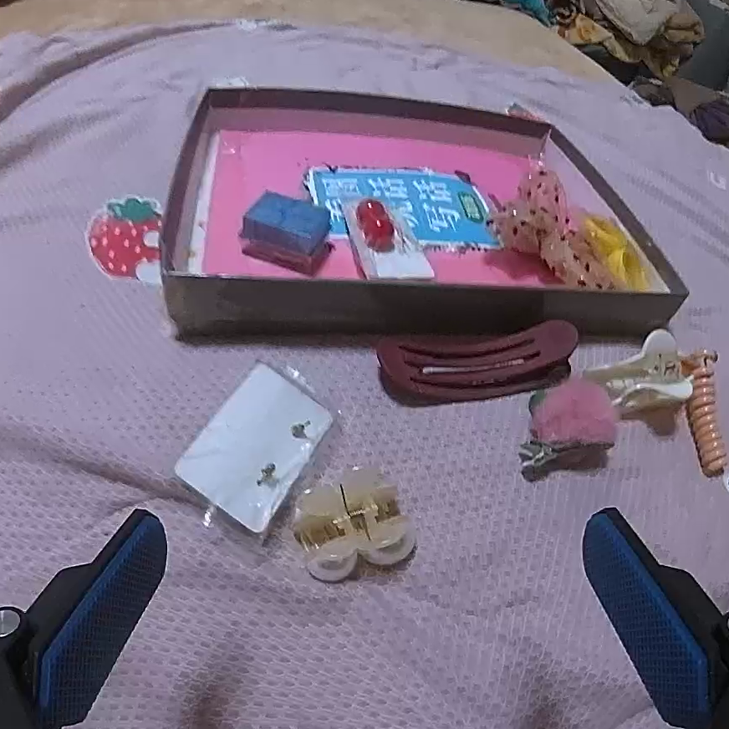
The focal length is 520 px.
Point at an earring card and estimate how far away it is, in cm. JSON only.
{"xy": [256, 458], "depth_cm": 19.4}
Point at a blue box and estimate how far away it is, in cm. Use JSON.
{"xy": [287, 226], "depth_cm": 26.3}
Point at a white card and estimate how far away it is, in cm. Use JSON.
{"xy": [379, 228], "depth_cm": 28.1}
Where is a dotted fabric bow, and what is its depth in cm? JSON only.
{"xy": [544, 224], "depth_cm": 30.1}
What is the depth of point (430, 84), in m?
0.495
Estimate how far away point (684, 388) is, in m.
0.240
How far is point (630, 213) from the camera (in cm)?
33.3
